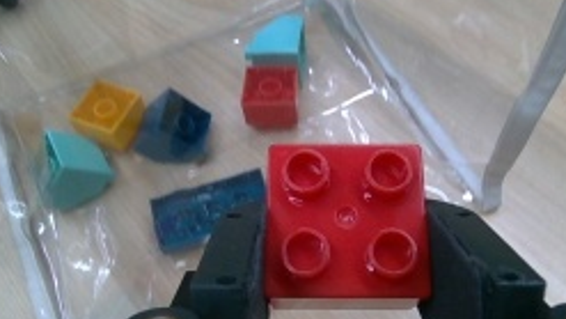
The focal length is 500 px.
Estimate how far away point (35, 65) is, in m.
0.340
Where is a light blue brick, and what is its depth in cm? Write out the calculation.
Location: (278, 40)
Edges: (250, 40), (303, 40)
Apparent span = 303 - 250 = 53 px
True span ≈ 3.2 cm
Depth = focal length · true span / apparent span = 500 · 3.2 / 53 = 30.2 cm
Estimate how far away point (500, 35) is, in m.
0.334
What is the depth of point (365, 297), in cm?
9.5
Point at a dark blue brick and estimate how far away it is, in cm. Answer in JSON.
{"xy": [175, 125], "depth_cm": 28.6}
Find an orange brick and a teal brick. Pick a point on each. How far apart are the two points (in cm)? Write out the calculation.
Orange brick: pixel (106, 113), depth ≈ 29.3 cm
Teal brick: pixel (72, 168), depth ≈ 26.7 cm
Gap in the image plane ≈ 3.5 cm
Depth gap = 29.3 - 26.7 = 2.6 cm
Total distance = √(gap in the image plane² + depth gap²) = √(3.5² + 2.6²) = 4.4 cm
